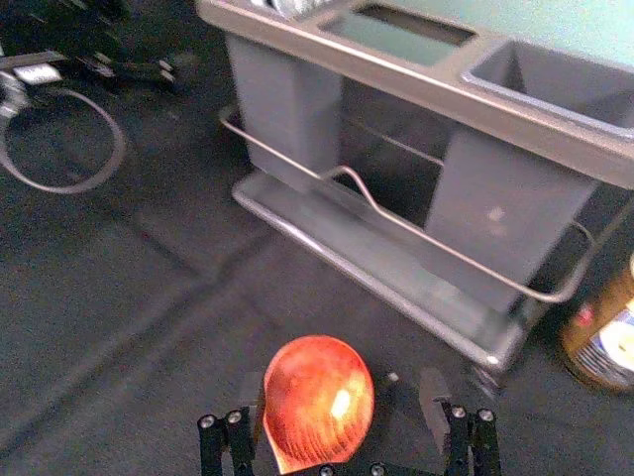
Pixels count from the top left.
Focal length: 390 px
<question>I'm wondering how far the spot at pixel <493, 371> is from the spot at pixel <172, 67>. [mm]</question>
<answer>Best guess: 314 mm.</answer>
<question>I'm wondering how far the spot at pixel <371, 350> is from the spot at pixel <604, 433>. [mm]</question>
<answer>Best guess: 137 mm.</answer>
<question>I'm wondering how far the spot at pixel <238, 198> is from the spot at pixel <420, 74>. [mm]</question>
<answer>Best guess: 202 mm.</answer>
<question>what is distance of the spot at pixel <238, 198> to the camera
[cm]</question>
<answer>The depth is 32.5 cm.</answer>
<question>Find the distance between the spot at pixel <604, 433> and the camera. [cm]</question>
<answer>Roughly 21.9 cm from the viewpoint.</answer>
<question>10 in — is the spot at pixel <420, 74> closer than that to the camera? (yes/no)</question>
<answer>yes</answer>
